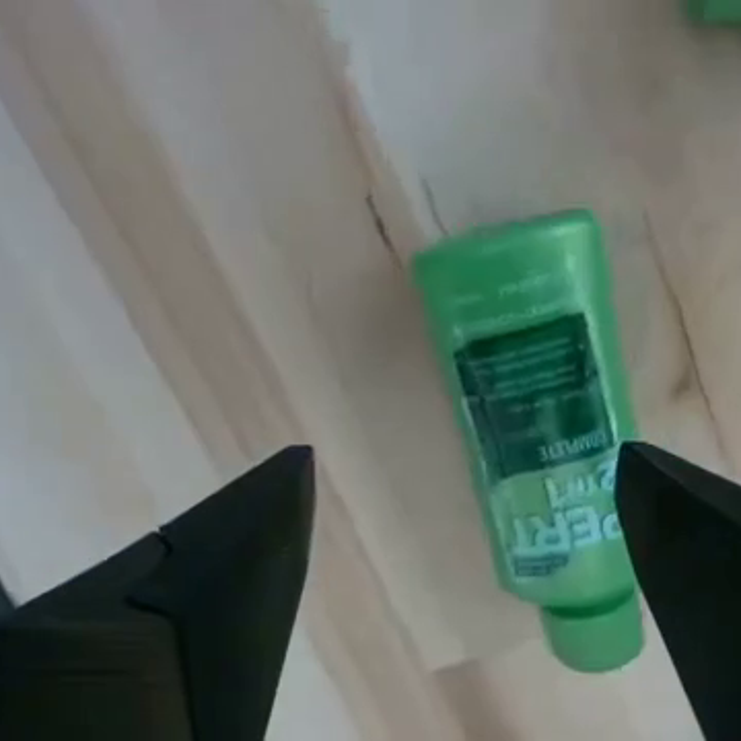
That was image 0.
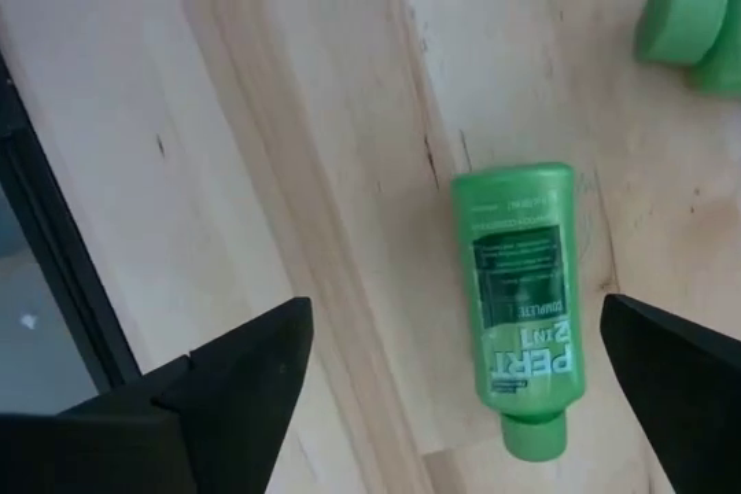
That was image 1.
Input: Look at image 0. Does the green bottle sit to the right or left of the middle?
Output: Right
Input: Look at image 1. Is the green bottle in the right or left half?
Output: Right
